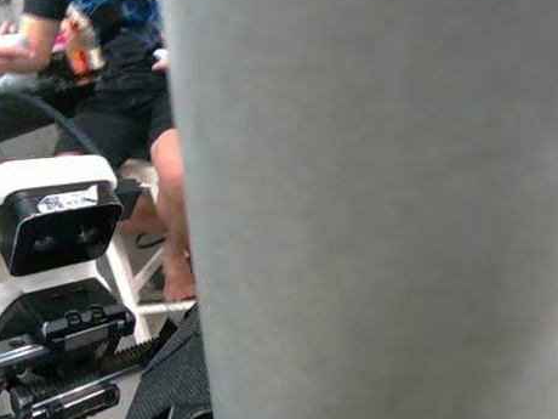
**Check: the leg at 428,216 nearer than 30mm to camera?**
no

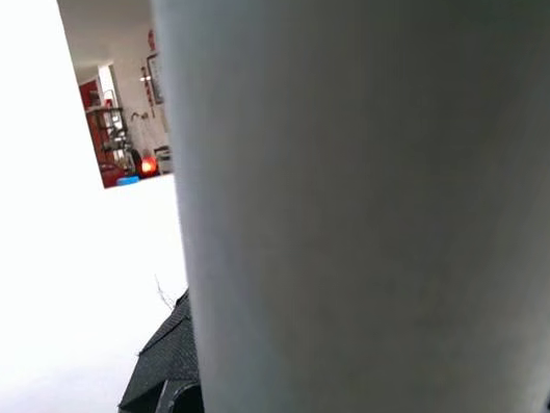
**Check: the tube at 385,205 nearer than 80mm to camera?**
yes

